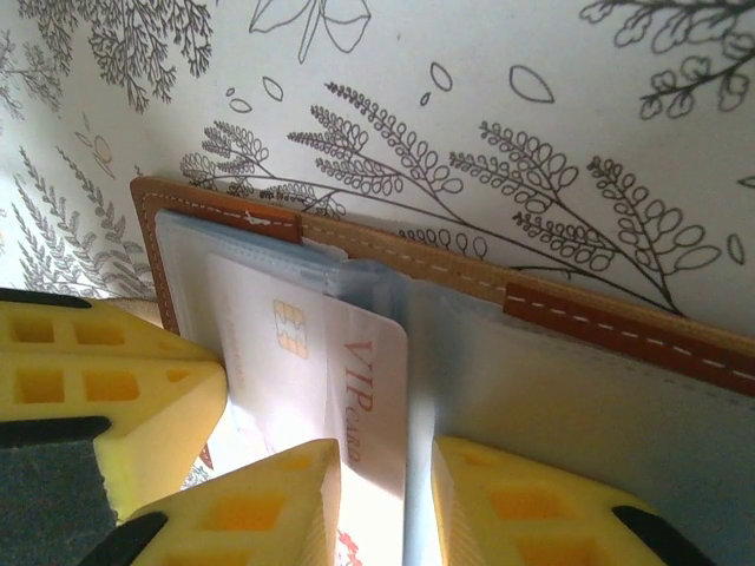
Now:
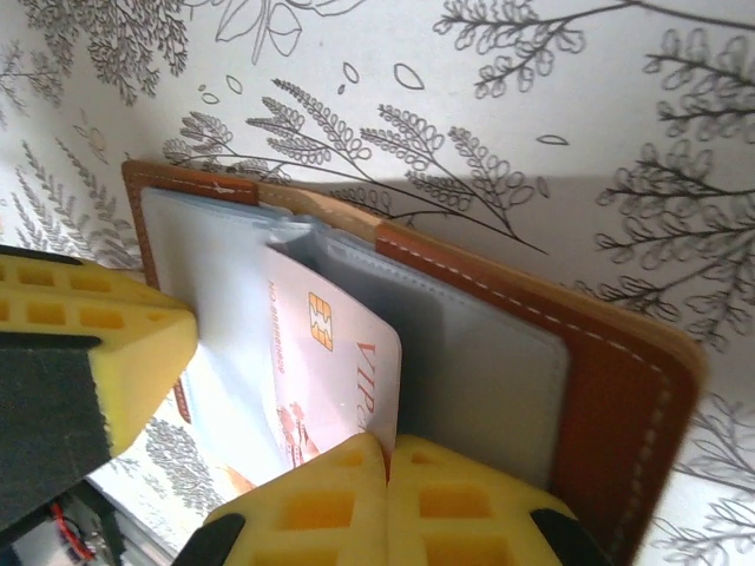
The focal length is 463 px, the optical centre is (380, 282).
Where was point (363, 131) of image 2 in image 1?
[454, 156]
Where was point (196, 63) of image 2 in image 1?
[223, 60]
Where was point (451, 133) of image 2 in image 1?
[591, 166]
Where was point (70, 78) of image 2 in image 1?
[68, 76]
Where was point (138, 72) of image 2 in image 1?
[150, 71]
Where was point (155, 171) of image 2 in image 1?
[170, 192]
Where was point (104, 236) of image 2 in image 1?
[113, 258]
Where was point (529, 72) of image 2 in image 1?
[741, 82]
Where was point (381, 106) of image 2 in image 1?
[484, 124]
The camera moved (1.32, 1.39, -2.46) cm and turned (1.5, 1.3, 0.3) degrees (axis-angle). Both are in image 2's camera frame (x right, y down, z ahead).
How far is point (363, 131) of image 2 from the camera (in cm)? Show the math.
Same point in image 1: (454, 156)
Lens distortion: small
With the camera's turn undone = (454, 156) rotated by (-1.5, -1.3, -0.3) degrees = (442, 169)
Parallax in x = 442 - 363 = 79 px
Pixels from centre = 442 - 380 = 62 px
Depth = (focal length * move right - pixels from centre * move ahead) / parallax = (463 * 1.32 - 62 * (-2.46)) / 79 = (611.16 - (-152.52)) / 79 = 763.68 / 79 = 9.7 cm
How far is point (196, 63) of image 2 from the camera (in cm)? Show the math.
Same point in image 1: (223, 60)
Lens distortion: small
With the camera's turn undone = (223, 60) rotated by (-1.5, -1.3, -0.3) degrees = (212, 74)
Parallax in x = 212 - 196 = 16 px
Pixels from centre = 212 - 380 = -168 px
Depth = (focal length * move right - pixels from centre * move ahead) / parallax = (463 * 1.32 - (-168) * (-2.46)) / 16 = (611.16 - 413.28) / 16 = 197.88 / 16 = 12.4 cm
